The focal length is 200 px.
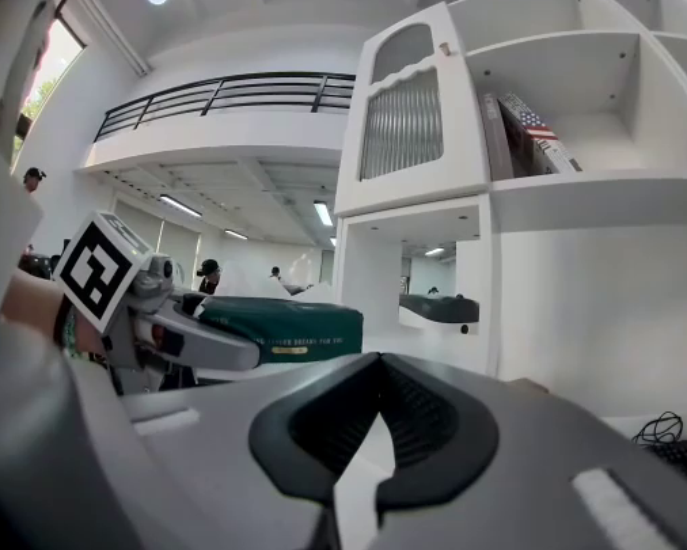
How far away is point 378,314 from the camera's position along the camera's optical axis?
1.612 feet

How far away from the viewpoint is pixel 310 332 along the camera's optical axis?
0.621 ft

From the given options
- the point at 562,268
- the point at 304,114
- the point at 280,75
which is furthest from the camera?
the point at 280,75

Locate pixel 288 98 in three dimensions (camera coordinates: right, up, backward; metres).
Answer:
(-0.787, 2.179, -2.058)

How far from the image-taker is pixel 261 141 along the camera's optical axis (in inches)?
71.14

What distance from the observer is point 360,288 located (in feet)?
1.455

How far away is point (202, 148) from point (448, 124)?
277.9 cm

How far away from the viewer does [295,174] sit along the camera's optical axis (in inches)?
111.39

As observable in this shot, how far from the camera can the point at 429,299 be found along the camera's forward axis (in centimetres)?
103.7

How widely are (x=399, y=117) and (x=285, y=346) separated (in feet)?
1.403

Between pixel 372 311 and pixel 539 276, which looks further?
pixel 539 276

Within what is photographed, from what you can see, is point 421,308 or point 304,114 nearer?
point 421,308

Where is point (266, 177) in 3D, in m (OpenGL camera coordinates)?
(-1.211, 1.456, -2.900)

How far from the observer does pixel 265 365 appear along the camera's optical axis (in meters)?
0.169

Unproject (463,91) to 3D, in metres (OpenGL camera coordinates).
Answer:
(0.188, 0.305, -0.223)

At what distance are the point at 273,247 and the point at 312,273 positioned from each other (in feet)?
4.175

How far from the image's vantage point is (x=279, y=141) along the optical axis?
1.777 metres

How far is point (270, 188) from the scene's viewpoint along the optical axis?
315.3 centimetres

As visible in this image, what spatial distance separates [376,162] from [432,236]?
207 mm

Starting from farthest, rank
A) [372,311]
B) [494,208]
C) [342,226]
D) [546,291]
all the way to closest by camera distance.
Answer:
[546,291], [372,311], [342,226], [494,208]

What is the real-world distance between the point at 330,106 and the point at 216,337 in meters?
2.788

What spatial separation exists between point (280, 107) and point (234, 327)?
2925mm

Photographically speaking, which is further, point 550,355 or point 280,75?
point 280,75
